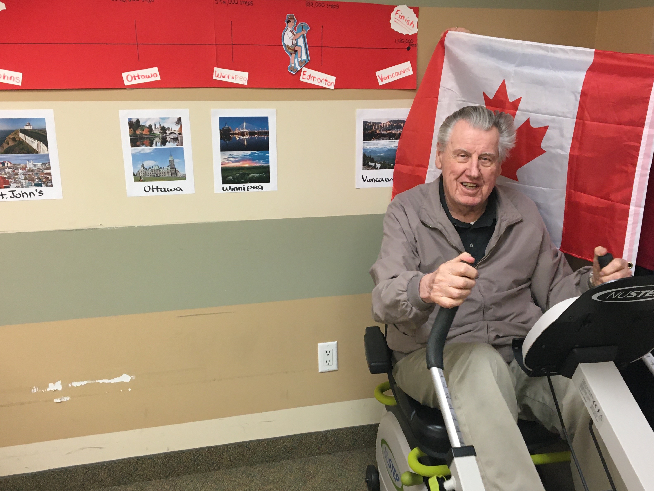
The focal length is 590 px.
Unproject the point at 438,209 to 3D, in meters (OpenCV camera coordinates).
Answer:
(0.34, -0.11, 1.78)

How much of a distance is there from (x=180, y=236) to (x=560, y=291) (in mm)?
1298

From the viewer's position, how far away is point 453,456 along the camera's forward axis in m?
1.27

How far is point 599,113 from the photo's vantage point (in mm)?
1730

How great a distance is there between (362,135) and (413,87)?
26cm

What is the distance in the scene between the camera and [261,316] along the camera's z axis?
225cm

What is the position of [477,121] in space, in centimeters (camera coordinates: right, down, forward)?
(44, -36, 172)

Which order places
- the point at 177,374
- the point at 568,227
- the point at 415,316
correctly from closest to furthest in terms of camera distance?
1. the point at 415,316
2. the point at 568,227
3. the point at 177,374

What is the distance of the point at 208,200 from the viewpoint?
6.92ft

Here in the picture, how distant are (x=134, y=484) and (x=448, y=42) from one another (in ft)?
6.56

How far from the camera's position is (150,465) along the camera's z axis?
2.28m

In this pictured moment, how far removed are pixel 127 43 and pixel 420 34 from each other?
1.00 metres

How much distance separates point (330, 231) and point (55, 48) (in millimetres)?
1078

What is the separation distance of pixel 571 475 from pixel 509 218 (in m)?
1.13

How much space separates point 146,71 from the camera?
1.97 m

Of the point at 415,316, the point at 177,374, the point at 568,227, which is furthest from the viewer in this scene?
the point at 177,374

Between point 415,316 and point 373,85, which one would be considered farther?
point 373,85

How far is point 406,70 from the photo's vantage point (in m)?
2.15

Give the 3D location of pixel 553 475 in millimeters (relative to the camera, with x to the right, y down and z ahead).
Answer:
(876, 885, 2225)

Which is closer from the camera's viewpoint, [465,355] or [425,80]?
[465,355]

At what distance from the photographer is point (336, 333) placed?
2.34m

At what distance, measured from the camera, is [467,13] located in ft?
7.02

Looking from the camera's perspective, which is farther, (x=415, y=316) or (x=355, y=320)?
(x=355, y=320)
